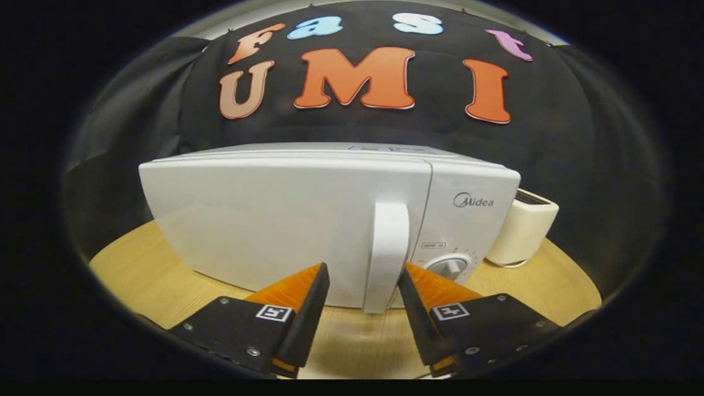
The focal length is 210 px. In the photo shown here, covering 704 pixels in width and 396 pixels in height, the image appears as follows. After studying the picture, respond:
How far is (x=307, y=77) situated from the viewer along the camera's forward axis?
1.843 feet

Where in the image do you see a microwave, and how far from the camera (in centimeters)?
(282,225), 15.5 centimeters

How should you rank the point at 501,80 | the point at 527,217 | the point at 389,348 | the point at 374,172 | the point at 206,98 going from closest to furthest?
the point at 374,172 < the point at 389,348 < the point at 527,217 < the point at 501,80 < the point at 206,98

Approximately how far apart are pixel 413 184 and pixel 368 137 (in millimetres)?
517

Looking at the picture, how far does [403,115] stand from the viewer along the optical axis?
55.6 centimetres

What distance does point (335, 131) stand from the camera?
61.9cm

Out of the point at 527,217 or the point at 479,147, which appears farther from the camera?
the point at 479,147

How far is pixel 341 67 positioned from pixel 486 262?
711mm

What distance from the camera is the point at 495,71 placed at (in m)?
0.419

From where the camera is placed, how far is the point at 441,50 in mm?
439

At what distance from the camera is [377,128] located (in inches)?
23.16

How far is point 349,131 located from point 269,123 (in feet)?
0.985

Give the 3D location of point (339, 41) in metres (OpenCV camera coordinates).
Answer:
(-0.053, -0.595, 0.492)

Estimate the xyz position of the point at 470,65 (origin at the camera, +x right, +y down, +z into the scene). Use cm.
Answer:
(37.1, -48.8, 43.7)

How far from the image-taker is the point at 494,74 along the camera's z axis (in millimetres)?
425

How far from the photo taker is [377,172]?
12.7 centimetres

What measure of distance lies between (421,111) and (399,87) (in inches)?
4.24

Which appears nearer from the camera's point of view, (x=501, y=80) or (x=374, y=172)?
(x=374, y=172)

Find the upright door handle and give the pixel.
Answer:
(388,256)
